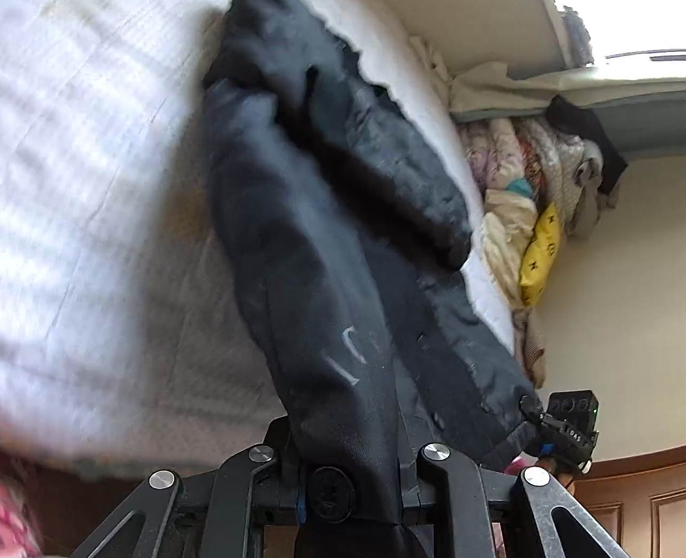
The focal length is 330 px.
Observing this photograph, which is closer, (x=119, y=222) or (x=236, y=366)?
(x=119, y=222)

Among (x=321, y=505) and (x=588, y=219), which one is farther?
(x=588, y=219)

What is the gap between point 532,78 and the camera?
858 millimetres

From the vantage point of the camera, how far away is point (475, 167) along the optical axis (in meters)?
0.964

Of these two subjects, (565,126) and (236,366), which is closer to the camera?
(236,366)

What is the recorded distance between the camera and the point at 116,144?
164 millimetres

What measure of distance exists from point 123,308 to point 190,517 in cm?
13.4

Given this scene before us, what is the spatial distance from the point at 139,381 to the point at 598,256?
1.515m

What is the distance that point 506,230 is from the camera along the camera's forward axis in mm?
935

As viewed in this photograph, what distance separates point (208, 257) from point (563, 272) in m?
1.385

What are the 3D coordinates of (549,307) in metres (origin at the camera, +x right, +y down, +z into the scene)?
(0.840, 0.099, 1.152)

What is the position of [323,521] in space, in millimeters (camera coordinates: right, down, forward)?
(-6, 66, 73)

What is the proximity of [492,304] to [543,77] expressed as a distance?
33.31 inches

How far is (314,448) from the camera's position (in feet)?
0.258

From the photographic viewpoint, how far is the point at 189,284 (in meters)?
0.191

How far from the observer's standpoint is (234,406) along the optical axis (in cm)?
19.7

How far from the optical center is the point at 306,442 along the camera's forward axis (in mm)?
80

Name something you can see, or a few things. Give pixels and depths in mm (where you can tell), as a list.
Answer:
- white quilted bed [50,168]
- black button [332,490]: 73 mm
- black padded jacket [312,243]
